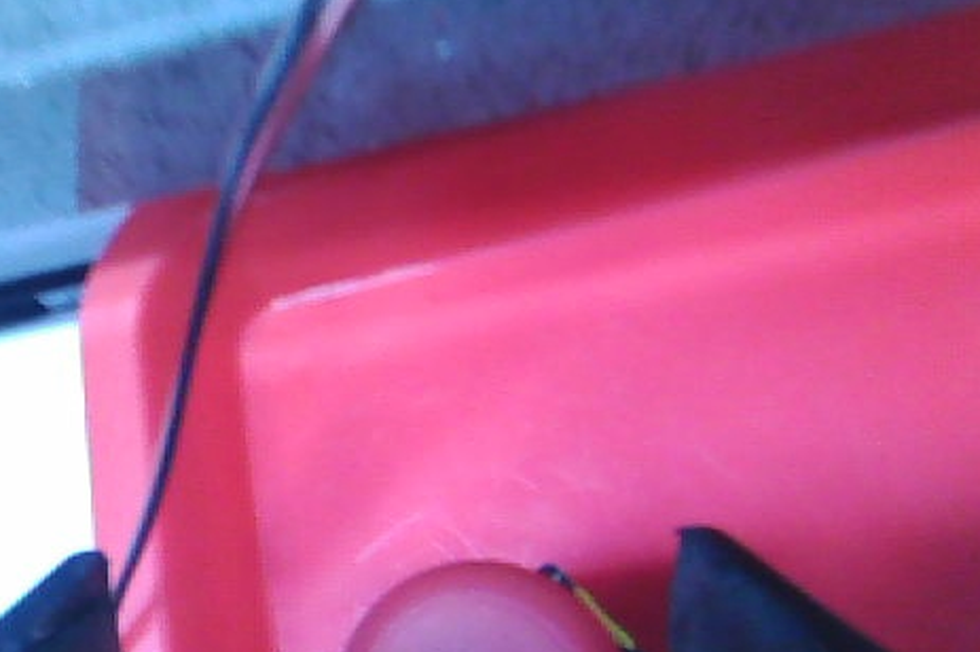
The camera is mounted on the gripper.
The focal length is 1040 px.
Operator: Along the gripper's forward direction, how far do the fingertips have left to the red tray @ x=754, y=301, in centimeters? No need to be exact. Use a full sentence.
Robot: Depth-wise, along the approach, the red tray @ x=754, y=301 lies in front of the fingers by 11 cm.
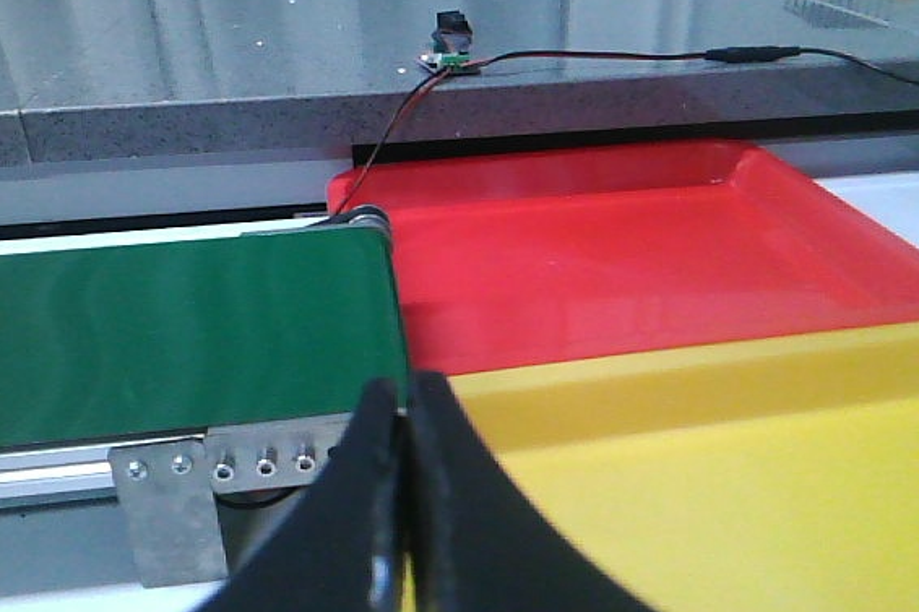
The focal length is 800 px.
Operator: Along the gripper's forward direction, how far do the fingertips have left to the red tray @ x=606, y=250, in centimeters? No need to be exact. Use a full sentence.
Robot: Depth-wise, along the approach, the red tray @ x=606, y=250 lies in front of the fingers by 40 cm.
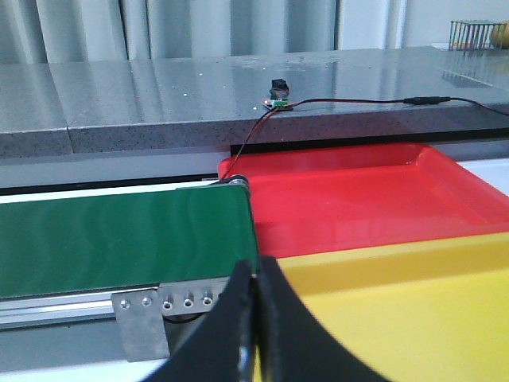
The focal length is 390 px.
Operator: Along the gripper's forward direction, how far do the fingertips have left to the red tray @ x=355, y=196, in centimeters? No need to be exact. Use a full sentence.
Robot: Depth-wise, along the approach, the red tray @ x=355, y=196 lies in front of the fingers by 40 cm.
